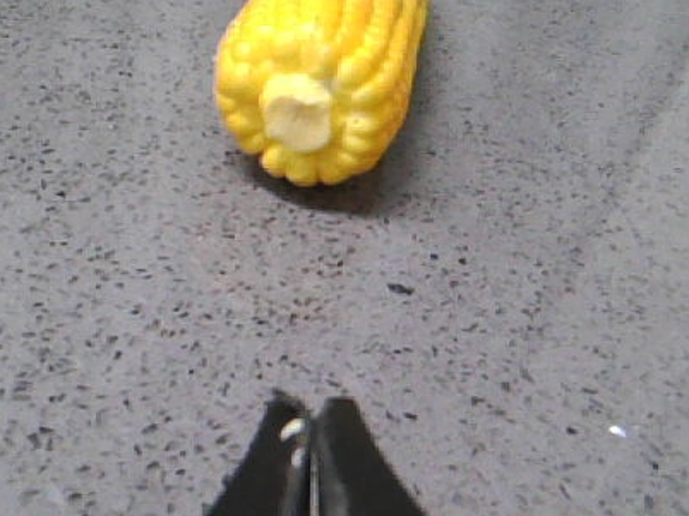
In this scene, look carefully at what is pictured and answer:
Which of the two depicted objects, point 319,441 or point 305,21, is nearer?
point 319,441

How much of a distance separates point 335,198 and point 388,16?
0.049 metres

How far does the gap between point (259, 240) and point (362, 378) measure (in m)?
0.046

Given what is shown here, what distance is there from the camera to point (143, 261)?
189mm

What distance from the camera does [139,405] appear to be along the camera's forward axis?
16.0 centimetres

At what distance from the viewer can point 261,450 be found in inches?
3.85

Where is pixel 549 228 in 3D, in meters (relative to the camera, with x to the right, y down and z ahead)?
(0.057, -0.008, 0.236)

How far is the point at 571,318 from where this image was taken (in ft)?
0.684

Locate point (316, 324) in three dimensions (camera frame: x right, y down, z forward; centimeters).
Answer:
(-0.6, 1.5, 18.7)

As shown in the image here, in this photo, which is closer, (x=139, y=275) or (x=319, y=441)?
(x=319, y=441)

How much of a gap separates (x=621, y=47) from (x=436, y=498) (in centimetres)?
25.1

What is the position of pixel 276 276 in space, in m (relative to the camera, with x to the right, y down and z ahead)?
(-0.016, 0.004, 0.195)

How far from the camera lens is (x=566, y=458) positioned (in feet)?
0.571

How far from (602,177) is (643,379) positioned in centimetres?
8.6

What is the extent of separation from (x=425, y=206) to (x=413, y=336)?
5.2 centimetres

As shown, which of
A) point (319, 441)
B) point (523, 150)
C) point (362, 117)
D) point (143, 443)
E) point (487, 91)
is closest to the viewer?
point (319, 441)

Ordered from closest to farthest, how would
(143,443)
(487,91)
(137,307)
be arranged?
(143,443)
(137,307)
(487,91)

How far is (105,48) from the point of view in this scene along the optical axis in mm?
257

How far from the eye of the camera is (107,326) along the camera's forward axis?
17.3cm

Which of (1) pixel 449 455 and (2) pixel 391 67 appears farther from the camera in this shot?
(2) pixel 391 67

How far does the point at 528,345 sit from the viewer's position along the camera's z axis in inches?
7.76

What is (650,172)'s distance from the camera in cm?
27.3

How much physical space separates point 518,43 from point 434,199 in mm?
124
